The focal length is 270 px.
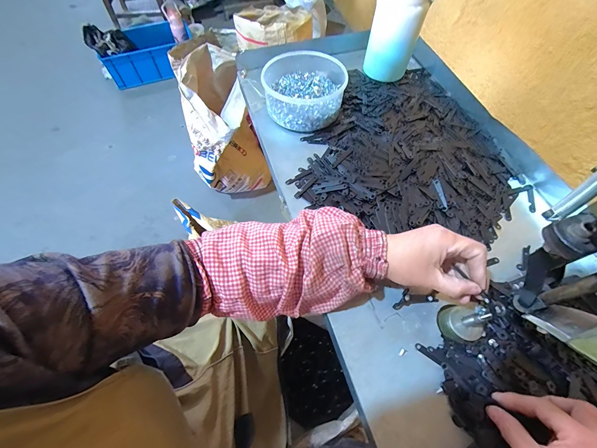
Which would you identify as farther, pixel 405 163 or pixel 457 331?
pixel 405 163

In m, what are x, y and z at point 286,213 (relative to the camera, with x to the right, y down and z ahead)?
(-0.019, -0.016, 0.431)

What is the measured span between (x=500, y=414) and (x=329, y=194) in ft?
1.046

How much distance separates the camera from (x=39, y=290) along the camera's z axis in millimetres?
193

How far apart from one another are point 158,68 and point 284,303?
2359mm

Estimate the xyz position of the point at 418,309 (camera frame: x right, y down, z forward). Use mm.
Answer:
(154, 110, 345)

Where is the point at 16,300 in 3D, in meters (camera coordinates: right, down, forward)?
(-0.188, 0.051, 0.180)

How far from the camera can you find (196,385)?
412 millimetres

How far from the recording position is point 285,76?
51.9 cm

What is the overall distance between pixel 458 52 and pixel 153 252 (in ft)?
5.402

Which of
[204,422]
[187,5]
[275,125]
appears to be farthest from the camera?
[187,5]

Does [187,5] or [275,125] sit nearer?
[275,125]

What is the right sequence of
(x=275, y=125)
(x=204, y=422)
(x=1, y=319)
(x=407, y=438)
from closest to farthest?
(x=1, y=319), (x=407, y=438), (x=204, y=422), (x=275, y=125)

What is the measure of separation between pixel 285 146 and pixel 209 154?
2.285 ft

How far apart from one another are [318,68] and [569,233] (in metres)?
0.559

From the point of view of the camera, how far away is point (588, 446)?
21.0cm

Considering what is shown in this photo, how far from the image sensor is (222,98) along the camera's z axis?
1.208 m

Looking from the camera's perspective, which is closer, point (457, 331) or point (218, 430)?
point (457, 331)

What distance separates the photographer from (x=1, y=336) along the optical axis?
0.162 metres

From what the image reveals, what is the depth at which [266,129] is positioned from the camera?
50.0 cm

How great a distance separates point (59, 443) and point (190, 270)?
5.98 inches

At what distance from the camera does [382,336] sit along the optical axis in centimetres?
33.1

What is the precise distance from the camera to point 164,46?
1784 mm
